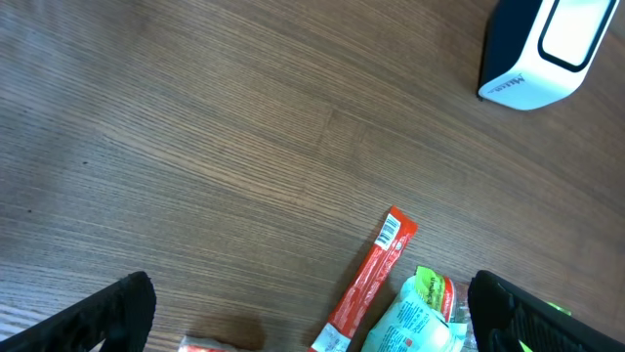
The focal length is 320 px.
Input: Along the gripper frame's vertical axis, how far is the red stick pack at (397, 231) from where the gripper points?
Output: The gripper should go 11.0 centimetres down.
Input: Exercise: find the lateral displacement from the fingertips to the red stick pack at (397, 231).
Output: About 8.3 centimetres right.
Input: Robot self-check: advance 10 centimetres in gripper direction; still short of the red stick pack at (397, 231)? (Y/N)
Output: Y
